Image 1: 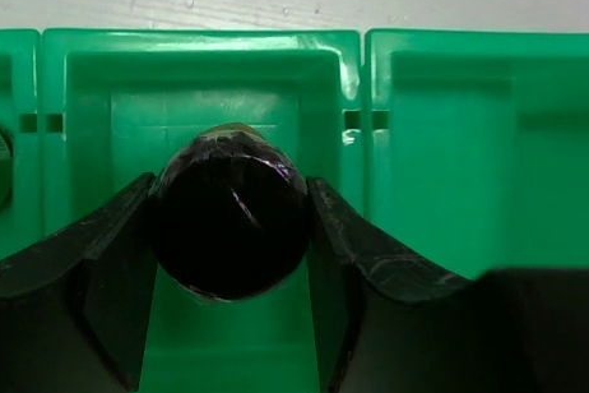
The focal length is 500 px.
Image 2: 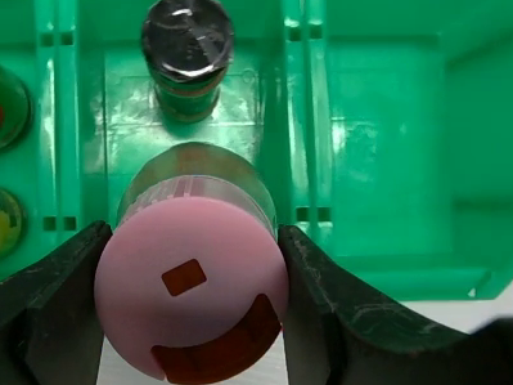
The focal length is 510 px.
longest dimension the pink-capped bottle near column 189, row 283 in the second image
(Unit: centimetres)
6.7

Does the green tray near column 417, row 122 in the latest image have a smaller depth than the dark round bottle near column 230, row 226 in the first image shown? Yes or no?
no

